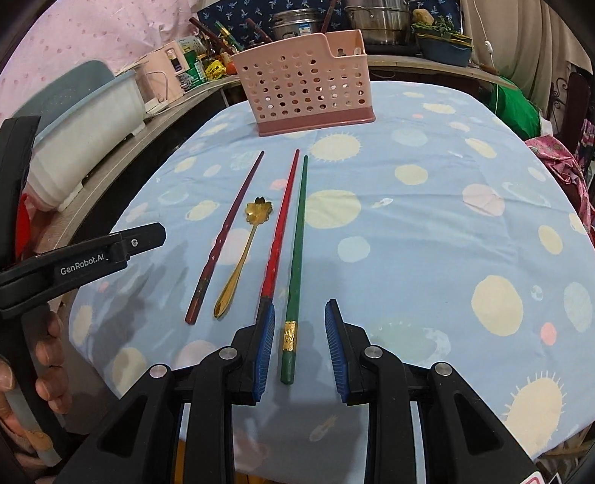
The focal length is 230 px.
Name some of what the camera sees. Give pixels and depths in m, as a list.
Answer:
- red chopstick (281, 231): 0.198 m
- green chopstick (296, 262): 0.175 m
- worktop (430, 231): 0.163 m
- gold spoon (243, 250): 0.198 m
- pink perforated utensil holder (309, 95): 0.283 m

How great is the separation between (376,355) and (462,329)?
0.09m

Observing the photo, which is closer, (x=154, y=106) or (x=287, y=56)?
(x=287, y=56)

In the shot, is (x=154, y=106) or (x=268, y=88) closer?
(x=268, y=88)

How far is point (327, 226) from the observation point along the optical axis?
193mm

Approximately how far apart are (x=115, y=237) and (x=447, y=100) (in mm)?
544

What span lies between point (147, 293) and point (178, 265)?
0.05 meters

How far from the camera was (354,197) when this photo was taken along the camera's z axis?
0.680ft

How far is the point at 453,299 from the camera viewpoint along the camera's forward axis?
126mm

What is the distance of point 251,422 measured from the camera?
0.11 meters

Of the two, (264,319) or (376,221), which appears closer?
(264,319)

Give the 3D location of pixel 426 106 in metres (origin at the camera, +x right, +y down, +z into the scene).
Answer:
(0.224, -0.239, 0.315)

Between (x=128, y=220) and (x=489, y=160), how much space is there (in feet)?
1.69

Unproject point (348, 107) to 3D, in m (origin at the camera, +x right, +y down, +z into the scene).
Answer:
(0.073, -0.193, 0.291)

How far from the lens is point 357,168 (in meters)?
0.23

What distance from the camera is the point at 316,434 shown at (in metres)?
0.10

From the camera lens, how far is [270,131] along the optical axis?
1.117 ft

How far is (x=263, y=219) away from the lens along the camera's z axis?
8.44 inches
